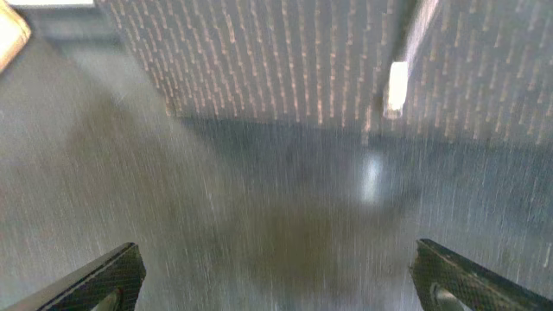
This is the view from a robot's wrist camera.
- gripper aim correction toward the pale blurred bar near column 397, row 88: 4.0 in to the right / 0.7 in up
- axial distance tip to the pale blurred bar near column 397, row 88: 7.3 in
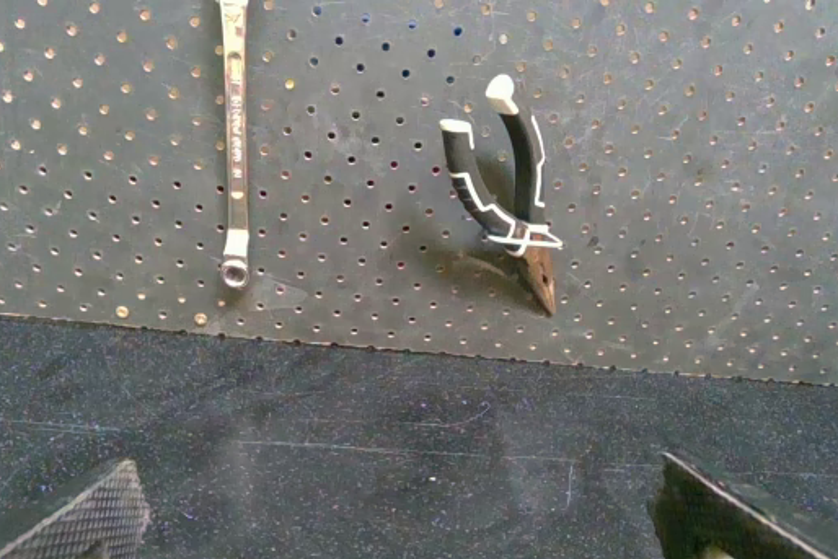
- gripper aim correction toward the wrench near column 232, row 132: 4.1 in to the left / 0.9 in up
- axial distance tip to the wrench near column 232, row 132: 9.2 in
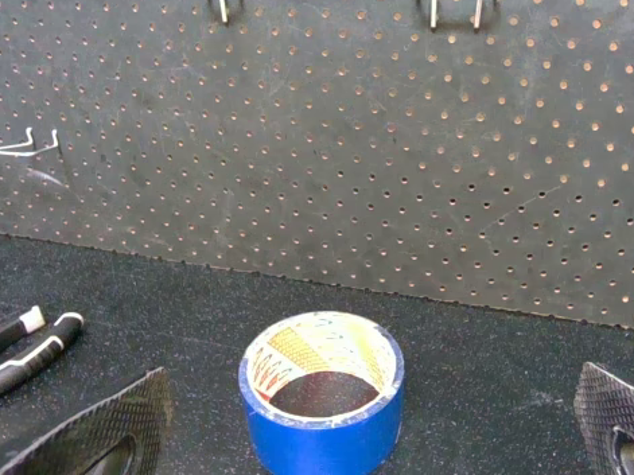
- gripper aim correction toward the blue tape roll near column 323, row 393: 1.4 in to the left / 6.1 in down
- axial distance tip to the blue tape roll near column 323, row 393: 5.3 in
